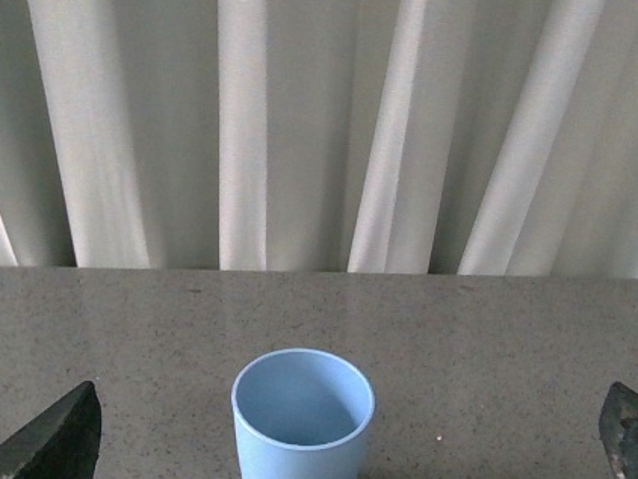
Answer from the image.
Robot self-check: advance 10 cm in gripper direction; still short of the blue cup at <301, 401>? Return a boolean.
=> True
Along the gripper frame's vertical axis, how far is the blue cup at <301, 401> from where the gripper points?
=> Down 19.2 cm
